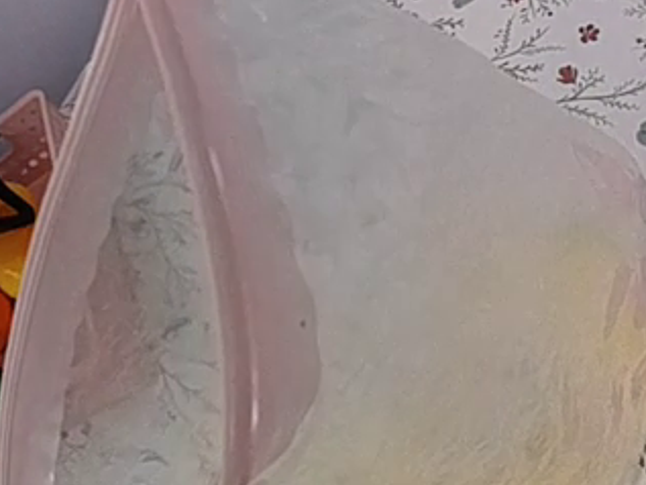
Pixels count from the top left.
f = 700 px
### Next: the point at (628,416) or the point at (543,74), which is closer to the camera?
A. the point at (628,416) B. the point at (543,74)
A

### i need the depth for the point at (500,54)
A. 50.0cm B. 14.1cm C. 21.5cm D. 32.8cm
A

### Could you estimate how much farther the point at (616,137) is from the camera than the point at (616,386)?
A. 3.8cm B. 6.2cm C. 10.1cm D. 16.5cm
C

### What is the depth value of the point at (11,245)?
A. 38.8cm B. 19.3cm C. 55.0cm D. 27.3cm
C

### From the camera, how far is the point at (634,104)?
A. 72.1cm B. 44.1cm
B

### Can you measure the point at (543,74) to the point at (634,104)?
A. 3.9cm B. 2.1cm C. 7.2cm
C

